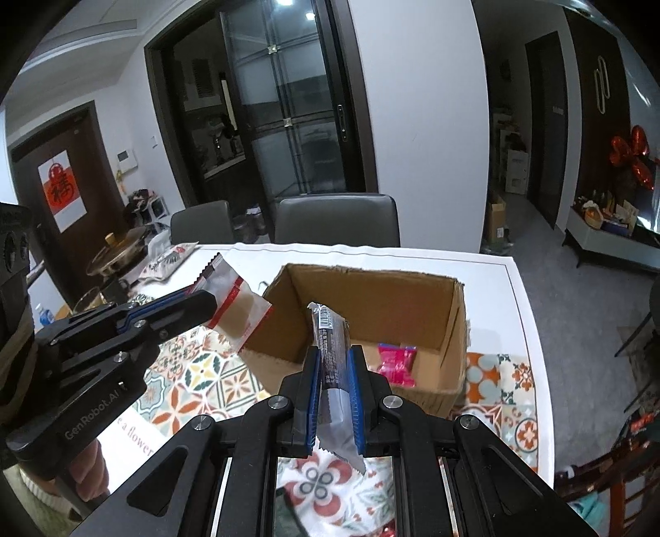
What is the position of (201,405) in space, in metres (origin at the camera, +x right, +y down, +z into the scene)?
(-0.224, 0.203, 0.353)

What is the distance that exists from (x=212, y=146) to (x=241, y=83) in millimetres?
1602

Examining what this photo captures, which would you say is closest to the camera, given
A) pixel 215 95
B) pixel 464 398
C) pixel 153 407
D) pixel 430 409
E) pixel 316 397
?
pixel 316 397

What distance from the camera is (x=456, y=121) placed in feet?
3.012

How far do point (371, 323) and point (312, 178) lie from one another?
134.0cm

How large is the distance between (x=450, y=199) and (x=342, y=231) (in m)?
0.830

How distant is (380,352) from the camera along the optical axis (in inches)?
14.55

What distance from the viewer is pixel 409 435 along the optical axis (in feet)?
0.202

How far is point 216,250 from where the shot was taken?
31.13 inches

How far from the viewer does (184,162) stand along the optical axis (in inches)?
64.03

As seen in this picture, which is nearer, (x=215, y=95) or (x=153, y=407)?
(x=153, y=407)

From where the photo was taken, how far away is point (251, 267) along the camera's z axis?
0.664 meters

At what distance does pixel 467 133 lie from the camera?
0.933m

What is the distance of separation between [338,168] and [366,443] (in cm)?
151.0

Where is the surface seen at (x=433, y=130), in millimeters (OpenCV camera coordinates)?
(478, -737, 988)

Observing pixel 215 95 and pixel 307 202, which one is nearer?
pixel 307 202

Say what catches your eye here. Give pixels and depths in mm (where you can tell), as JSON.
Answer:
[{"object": "pink packet", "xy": [396, 364], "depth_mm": 326}, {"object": "dark wrapped bar", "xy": [330, 343], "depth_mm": 131}, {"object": "patterned cloth", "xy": [198, 372], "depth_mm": 409}, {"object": "thin red-and-clear packet", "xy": [235, 302]}]

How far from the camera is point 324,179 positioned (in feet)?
4.791
